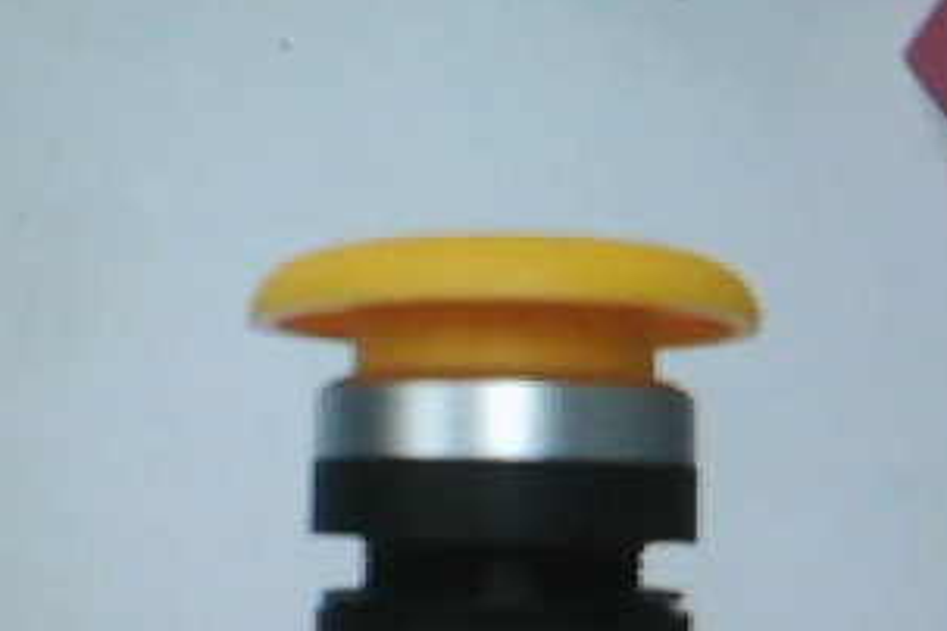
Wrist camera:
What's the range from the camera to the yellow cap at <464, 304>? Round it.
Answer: 11 centimetres
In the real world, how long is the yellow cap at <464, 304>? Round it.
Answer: 4 centimetres
